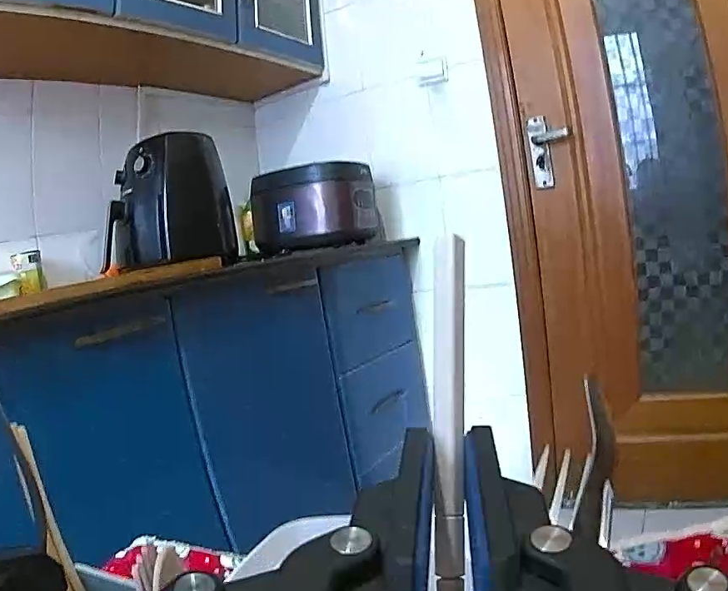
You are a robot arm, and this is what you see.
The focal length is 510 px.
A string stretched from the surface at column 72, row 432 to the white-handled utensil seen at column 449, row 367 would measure 0.632 m.
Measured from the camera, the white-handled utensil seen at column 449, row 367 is 0.126 m away.
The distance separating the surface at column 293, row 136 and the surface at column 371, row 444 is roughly 0.957 m.
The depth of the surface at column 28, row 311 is 0.527 m.
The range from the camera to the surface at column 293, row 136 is 1.547 m.
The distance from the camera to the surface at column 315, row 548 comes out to 0.076 m.
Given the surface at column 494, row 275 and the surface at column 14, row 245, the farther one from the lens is the surface at column 494, row 275.
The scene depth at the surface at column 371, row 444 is 1.171 m.
